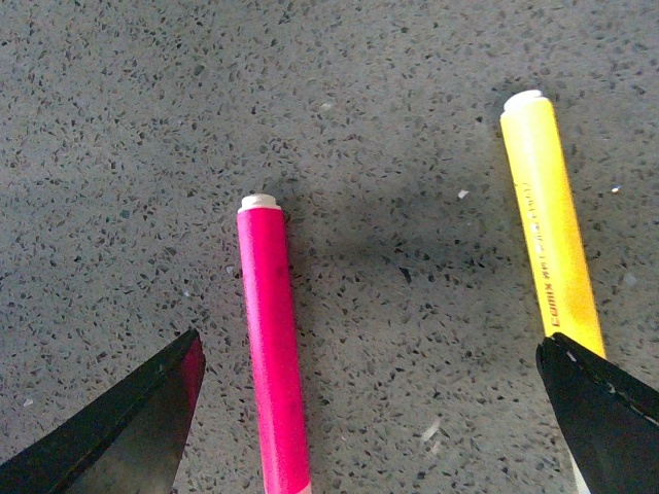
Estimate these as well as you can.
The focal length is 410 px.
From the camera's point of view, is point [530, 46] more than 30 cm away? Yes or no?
No

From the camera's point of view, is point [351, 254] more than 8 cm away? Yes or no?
Yes

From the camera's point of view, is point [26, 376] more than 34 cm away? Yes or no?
No

